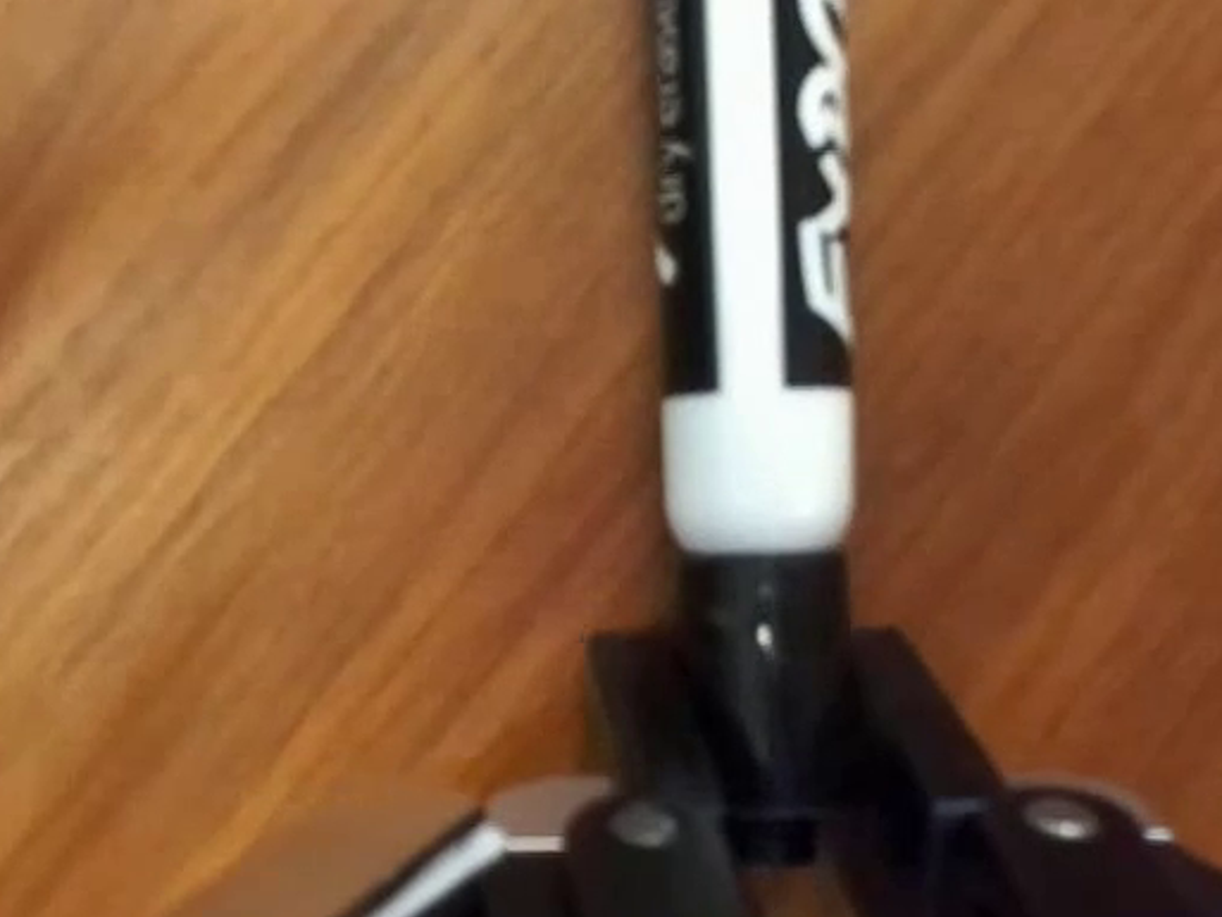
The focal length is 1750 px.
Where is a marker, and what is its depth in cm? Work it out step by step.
Pixel: (782, 579)
Edge pixels: (657, 249), (843, 243)
Size in pixels = √((843 − 657)² + (249 − 243)²) = 186 px
Physical size ≈ 1.6 cm
Depth = focal length × physical size / size in pixels = 1750 × 1.6 / 186 = 15.1 cm
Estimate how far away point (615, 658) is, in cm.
16.4
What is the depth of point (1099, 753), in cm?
17.3
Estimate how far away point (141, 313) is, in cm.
17.0
